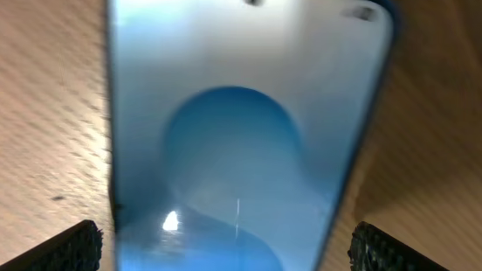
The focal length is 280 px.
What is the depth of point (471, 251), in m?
0.111
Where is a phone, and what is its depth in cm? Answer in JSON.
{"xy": [247, 59], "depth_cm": 8.5}
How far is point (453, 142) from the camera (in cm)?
9.3
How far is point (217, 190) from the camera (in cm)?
10.1
